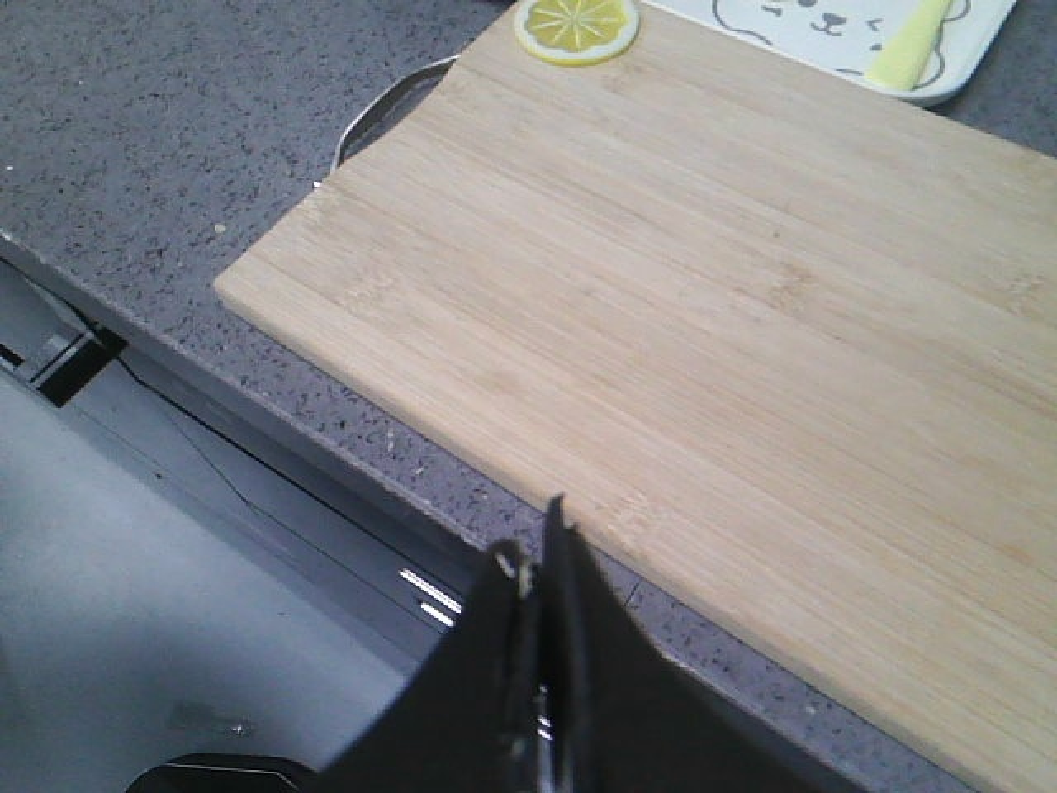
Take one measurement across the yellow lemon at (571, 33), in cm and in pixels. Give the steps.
Physical span ≈ 5.5 cm
Edge pixels: (516, 33), (635, 33)
Apparent span = 635 - 516 = 119 px
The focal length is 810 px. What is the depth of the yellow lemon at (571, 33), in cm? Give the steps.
Depth = focal length * physical span / apparent span = 810 * 5.5 / 119 = 37.4 cm
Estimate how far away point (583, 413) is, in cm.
28.4
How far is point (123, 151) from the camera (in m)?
0.381
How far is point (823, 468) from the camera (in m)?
0.269
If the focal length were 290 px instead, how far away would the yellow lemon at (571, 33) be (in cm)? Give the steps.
Depth = focal length * physical span / apparent span = 290 * 5.5 / 119 = 13.4 cm
